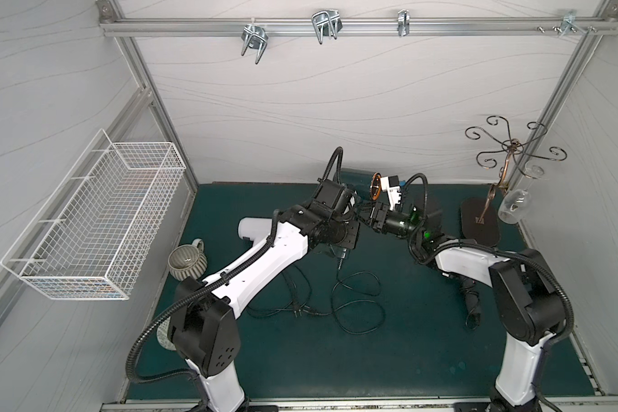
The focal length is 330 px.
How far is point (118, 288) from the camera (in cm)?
57.4
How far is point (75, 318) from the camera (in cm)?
69.6
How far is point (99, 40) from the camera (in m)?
0.79
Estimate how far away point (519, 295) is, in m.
0.52
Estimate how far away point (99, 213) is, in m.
0.73
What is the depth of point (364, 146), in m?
1.15
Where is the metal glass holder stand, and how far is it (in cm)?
(515, 152), 88.5 cm
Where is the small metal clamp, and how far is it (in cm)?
(403, 26), 79.8 cm
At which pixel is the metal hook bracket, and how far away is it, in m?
(256, 33), 0.803 m
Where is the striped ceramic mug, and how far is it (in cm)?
(186, 262), 101.9 cm
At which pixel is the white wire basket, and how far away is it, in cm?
(97, 235), 70.1 cm
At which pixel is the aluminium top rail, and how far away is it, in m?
(110, 27), 0.791 m
